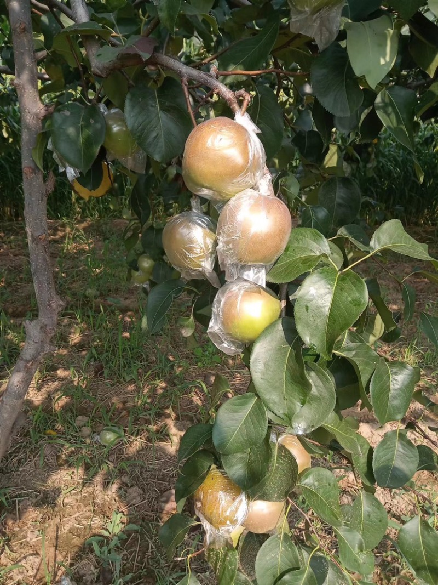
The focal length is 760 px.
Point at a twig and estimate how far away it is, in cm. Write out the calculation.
Location: (261, 72)
Edge pixels: (217, 72), (308, 73)
Apparent size = √((308 - 217)² + (73 - 72)²) = 91 px
Real size ≈ 9.9 cm
Depth = focal length · real size / apparent size = 760 · 9.9 / 91 = 82.7 cm
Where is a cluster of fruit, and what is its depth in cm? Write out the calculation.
Location: (236, 229)
Edge pixels: (222, 118), (240, 351)
Apparent size = √((240 - 222)² + (351 - 118)²) = 234 px
Real size ≈ 23.8 cm
Depth = focal length · real size / apparent size = 760 · 23.8 / 234 = 77.3 cm
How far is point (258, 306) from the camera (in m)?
0.776
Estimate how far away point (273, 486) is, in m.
0.829
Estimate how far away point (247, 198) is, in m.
0.757
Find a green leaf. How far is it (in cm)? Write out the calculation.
Location: (280, 368)
Edge pixels: (275, 322), (286, 421)
Apparent size = √((286 - 275)² + (421 - 322)²) = 100 px
Real size ≈ 9.9 cm
Depth = focal length · real size / apparent size = 760 · 9.9 / 100 = 75.2 cm
